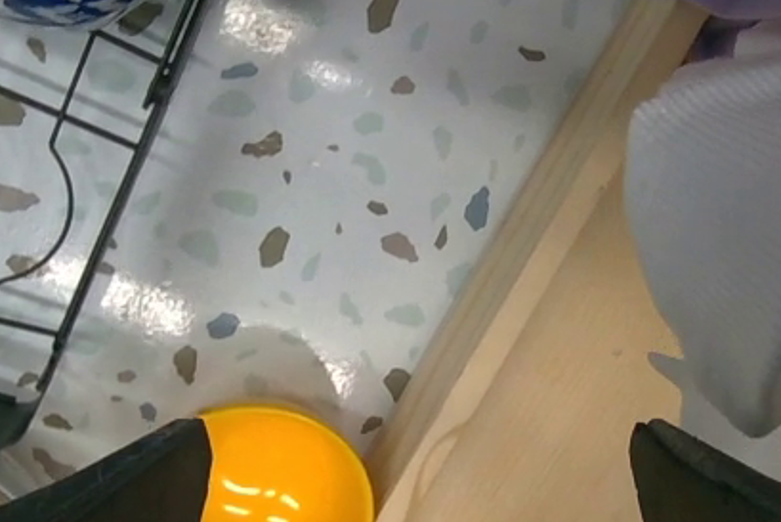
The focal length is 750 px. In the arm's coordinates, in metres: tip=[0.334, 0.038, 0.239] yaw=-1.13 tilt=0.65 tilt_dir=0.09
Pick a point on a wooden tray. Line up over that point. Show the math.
Wooden tray: at (499, 459)
Spot straight below the gripper: (303, 253)
Gap right in the image ≈ 0.102 m
Gap up in the image ≈ -0.119 m
Image right, in the arm's axes = (cos(yaw), sin(yaw)) = (cos(-1.13), sin(-1.13)) = (0.427, -0.904)
Image up, in the arm's axes = (-sin(yaw), cos(yaw)) = (0.904, 0.427)
Move = gap right · image right + gap up · image up = 0.102 · (0.427, -0.904) + (-0.119) · (0.904, 0.427) = (-0.064, -0.143) m
Goal = tip + move = (0.334, 0.038) + (-0.064, -0.143) = (0.270, -0.105) m
Distance to move = √((-0.064)² + (-0.143)²) = 0.157 m
Already lined up (within 0.02 m)? 0.157 ≥ 0.02, so no
